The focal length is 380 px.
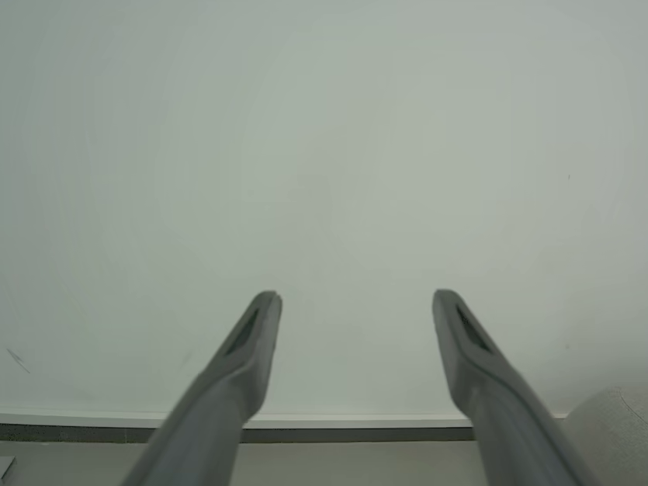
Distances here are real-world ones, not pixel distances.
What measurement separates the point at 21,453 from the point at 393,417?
0.685 metres

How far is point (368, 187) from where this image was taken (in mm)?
601

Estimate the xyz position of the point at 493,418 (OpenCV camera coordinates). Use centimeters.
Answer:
(3.2, 3.3, 6.7)

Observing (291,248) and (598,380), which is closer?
(291,248)

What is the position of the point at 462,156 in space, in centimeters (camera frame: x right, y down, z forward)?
(22.1, -13.9, 60.2)

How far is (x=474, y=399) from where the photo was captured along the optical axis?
7.5cm

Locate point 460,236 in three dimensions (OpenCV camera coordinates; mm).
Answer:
(237, -12, 646)

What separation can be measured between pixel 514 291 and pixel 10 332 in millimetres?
873

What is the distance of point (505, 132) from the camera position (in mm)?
597

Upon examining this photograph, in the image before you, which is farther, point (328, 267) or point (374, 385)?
point (374, 385)

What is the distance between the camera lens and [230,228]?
1.959 ft

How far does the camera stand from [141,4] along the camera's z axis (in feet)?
1.629

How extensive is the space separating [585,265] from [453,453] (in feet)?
1.569

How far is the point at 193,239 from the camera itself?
0.596 m

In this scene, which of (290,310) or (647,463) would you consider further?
(290,310)

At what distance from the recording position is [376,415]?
0.755 m

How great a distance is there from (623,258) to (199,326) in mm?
811

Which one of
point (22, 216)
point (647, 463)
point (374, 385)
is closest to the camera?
point (647, 463)

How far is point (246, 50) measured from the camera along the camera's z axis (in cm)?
52.6

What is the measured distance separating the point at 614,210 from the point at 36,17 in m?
0.933

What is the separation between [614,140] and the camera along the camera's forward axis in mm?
619

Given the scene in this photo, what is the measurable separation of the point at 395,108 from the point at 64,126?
0.457 meters

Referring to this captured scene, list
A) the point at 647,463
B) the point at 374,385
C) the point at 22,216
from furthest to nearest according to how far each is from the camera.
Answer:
the point at 374,385 → the point at 22,216 → the point at 647,463
